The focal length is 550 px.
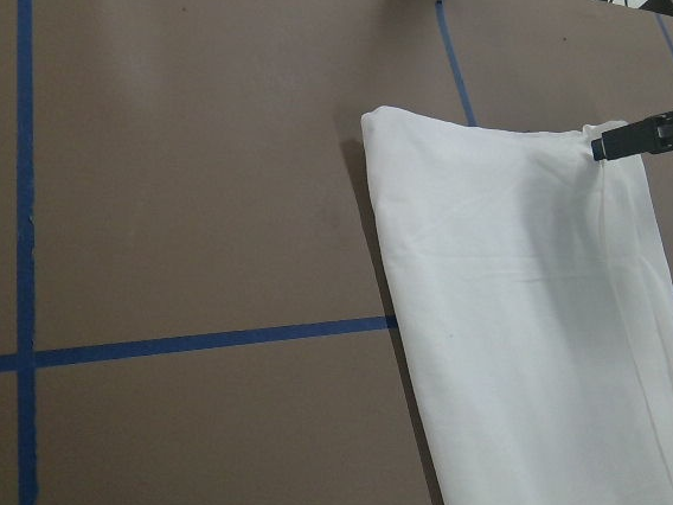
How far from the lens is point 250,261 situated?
0.406 m

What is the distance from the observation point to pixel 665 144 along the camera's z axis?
0.472m

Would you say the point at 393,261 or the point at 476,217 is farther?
the point at 476,217

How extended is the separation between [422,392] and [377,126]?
224mm

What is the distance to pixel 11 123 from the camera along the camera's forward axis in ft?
1.215

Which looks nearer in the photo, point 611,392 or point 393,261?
point 393,261

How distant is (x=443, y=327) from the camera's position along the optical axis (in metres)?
0.445

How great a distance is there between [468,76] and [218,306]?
0.370 meters

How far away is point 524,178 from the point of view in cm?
53.6

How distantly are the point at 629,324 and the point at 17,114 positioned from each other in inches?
21.53

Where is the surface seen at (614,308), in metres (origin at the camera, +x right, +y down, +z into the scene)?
(0.265, 0.054, 0.533)

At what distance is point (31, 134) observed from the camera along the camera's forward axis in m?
0.373

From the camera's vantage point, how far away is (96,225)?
370mm

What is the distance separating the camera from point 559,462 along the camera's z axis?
44.7cm

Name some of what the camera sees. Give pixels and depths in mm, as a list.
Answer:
- shirt [533,315]: 491 mm

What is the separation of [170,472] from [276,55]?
0.347 metres

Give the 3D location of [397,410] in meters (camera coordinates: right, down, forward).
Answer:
(0.045, 0.118, 0.412)

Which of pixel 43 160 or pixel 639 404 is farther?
pixel 639 404
